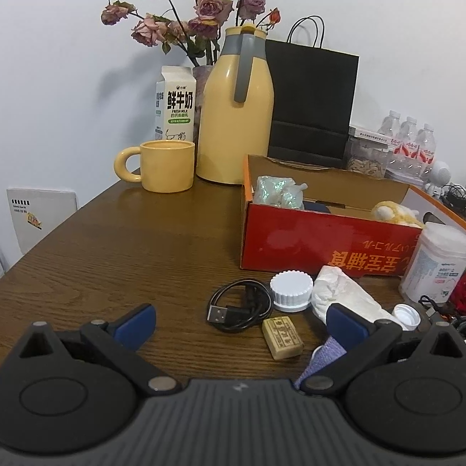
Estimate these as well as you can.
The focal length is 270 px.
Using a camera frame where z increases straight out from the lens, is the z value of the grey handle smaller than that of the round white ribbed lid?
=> No
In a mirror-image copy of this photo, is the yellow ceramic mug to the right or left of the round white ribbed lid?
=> Right
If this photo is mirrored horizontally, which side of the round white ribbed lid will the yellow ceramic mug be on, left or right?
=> Right
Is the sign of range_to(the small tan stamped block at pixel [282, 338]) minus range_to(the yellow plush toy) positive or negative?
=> Negative
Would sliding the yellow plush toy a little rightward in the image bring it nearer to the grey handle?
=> No
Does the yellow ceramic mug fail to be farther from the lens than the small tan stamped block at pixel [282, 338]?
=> No
